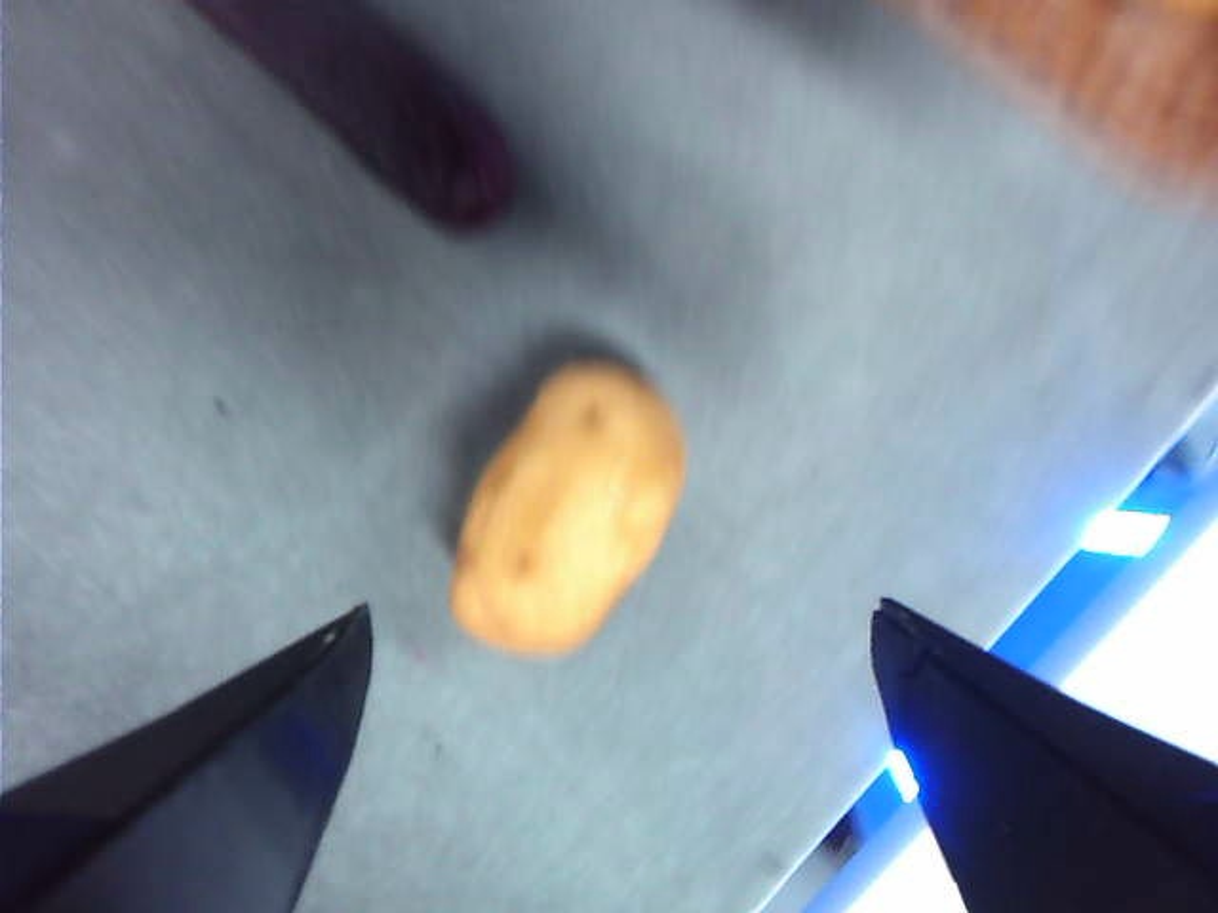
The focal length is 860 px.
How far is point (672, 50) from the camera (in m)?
0.292
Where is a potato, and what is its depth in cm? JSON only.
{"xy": [568, 506], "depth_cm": 24.5}
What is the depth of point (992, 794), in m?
0.108
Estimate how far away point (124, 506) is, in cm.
30.5
